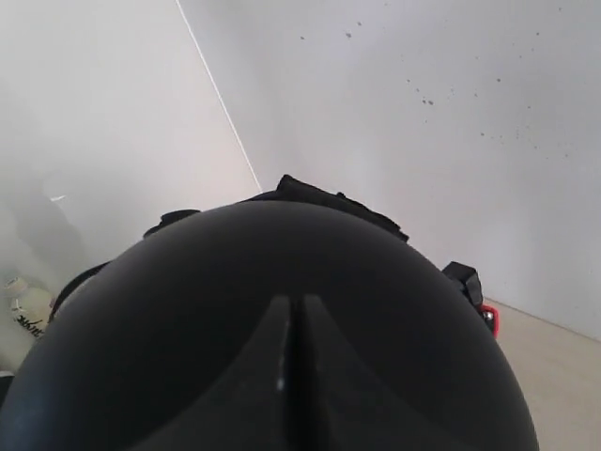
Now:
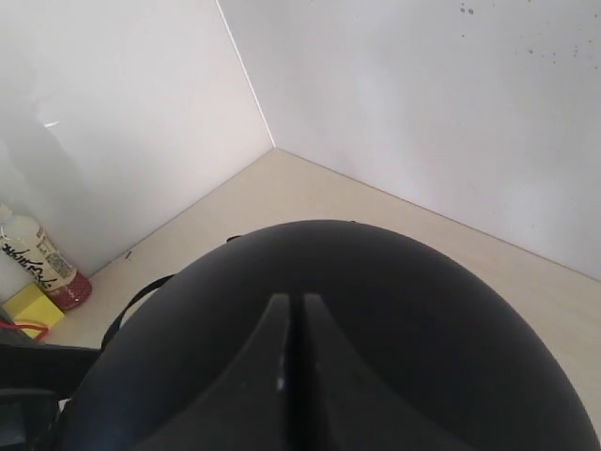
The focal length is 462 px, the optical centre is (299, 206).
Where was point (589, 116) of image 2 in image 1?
[538, 189]
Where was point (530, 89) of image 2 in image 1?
[487, 166]
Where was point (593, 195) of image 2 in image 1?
[553, 255]
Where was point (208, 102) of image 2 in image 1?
[210, 177]
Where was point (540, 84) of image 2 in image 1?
[495, 162]
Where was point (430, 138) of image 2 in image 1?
[410, 207]
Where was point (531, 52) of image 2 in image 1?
[484, 137]
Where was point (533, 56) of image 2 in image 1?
[487, 140]
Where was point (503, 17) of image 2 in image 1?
[459, 109]
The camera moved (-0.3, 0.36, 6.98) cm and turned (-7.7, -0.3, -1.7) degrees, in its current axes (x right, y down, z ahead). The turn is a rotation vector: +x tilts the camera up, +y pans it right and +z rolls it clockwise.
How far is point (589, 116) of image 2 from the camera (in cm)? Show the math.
In image 1: (538, 189)
Lens distortion: small
Corrected for the turn = (538, 189) rotated by (7.7, 0.3, 1.7) degrees = (546, 133)
Shift in x = 546 − 589 = -43 px
Pixels from centre = 546 − 299 = 247 px
Depth = (focal length × move right − pixels from centre × move ahead) / shift = (462 × (-0.3) − 247 × 6.98) / (-43) = (-138.6 − 1724.06) / (-43) = -1862.66 / (-43) = 43.3 cm
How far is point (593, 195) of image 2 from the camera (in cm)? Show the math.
In image 1: (553, 255)
Lens distortion: small
Corrected for the turn = (553, 255) rotated by (7.7, 0.3, 1.7) degrees = (554, 200)
Shift in x = 554 − 593 = -39 px
Pixels from centre = 554 − 299 = 255 px
Depth = (focal length × move right − pixels from centre × move ahead) / shift = (462 × (-0.3) − 255 × 6.98) / (-39) = (-138.6 − 1779.9) / (-39) = -1918.5 / (-39) = 49.2 cm
